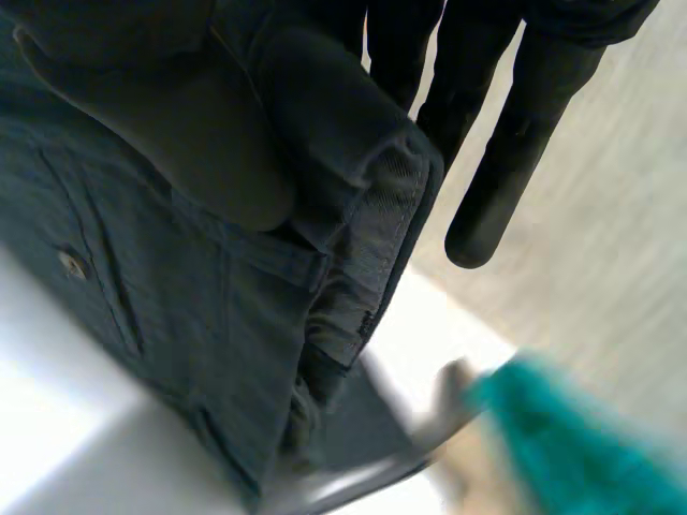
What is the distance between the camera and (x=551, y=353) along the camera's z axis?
704 mm

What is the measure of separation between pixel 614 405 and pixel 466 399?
42.8 cm

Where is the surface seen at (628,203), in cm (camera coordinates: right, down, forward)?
(42.3, -7.4, 61.4)

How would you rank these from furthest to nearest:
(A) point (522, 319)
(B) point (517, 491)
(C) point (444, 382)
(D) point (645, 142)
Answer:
(A) point (522, 319) > (D) point (645, 142) > (C) point (444, 382) > (B) point (517, 491)

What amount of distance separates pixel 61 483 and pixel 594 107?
71.0 centimetres

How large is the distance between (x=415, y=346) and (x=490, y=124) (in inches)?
14.25

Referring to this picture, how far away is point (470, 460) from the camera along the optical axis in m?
0.330

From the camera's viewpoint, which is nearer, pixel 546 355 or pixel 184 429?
pixel 184 429

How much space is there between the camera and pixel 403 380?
431mm

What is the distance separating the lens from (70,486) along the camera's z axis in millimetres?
197

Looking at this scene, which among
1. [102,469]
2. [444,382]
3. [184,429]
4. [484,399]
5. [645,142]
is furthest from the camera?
[645,142]

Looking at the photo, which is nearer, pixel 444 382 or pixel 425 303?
pixel 444 382

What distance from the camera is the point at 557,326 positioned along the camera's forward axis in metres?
0.689

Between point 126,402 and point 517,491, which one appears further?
point 517,491

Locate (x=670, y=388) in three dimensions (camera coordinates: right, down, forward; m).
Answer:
(0.520, 0.213, 0.659)

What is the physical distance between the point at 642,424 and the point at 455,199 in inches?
18.87

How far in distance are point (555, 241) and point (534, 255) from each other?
0.124ft

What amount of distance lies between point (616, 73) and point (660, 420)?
0.543 m

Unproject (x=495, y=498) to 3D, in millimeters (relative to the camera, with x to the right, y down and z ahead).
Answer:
(119, 187, 320)

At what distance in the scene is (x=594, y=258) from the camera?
647 mm

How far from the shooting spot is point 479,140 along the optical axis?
0.653 metres

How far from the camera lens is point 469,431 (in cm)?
33.9

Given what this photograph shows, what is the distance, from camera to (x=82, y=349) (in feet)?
0.828
